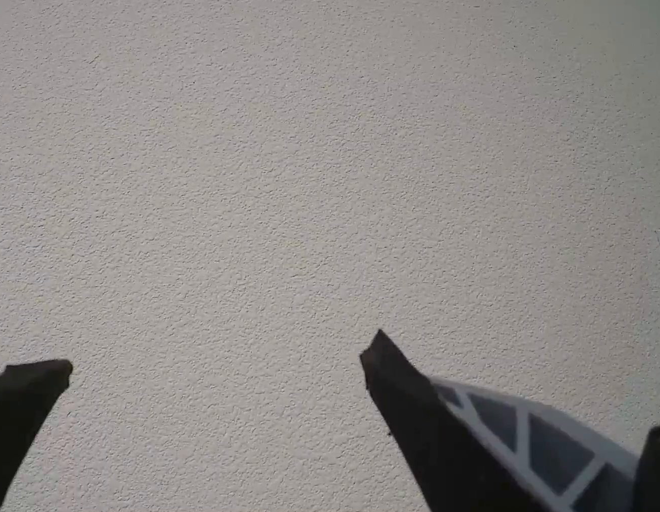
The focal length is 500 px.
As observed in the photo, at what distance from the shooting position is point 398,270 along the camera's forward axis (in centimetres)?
44.5

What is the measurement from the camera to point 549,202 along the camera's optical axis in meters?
0.517

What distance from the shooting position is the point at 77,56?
0.413 meters

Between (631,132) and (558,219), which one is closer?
(558,219)

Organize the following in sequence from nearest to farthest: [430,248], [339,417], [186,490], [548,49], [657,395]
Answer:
[186,490] → [339,417] → [430,248] → [657,395] → [548,49]

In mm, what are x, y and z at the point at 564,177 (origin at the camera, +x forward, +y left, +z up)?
(532, -243, 79)

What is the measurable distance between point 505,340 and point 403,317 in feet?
0.317

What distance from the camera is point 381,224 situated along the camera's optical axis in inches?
17.84

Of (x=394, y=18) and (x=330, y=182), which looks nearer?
(x=330, y=182)

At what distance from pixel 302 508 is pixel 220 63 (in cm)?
39.5

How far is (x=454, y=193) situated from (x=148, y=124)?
292 millimetres

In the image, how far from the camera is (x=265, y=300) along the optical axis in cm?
40.2

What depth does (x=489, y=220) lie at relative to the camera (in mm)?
488

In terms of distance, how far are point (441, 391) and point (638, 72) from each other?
0.696 meters

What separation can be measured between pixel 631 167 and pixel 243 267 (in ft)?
1.482

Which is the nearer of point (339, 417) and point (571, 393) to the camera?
point (339, 417)

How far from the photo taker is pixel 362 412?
15.75 inches

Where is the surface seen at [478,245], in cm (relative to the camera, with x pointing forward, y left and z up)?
(47.7, -13.7, 1.0)

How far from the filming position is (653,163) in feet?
1.909

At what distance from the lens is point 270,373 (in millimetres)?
386

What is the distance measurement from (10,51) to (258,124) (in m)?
0.249

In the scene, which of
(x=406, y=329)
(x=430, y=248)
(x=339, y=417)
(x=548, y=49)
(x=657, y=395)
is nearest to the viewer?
(x=339, y=417)

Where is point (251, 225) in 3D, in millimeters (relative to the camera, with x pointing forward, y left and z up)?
(417, 64, 26)
